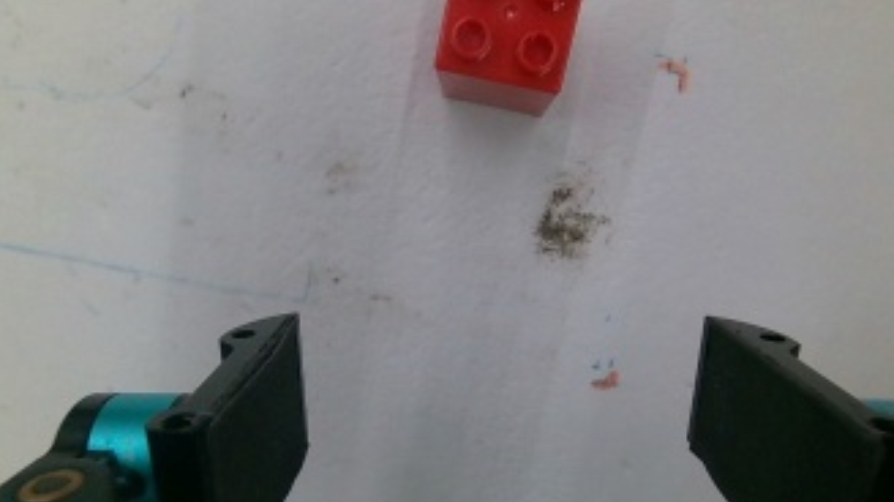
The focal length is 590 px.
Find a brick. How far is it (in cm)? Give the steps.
Pixel: (508, 47)
Opposite edges: (439, 32), (567, 58)
Span in pixels = sqrt((567 - 439)**2 + (58 - 32)**2) = 131 px
Actual span ~ 3.1 cm
Depth = focal length * actual span / span in pixels = 590 * 3.1 / 131 = 14.0 cm
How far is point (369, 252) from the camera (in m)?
0.192
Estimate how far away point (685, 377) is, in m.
0.194
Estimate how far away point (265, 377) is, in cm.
8.6
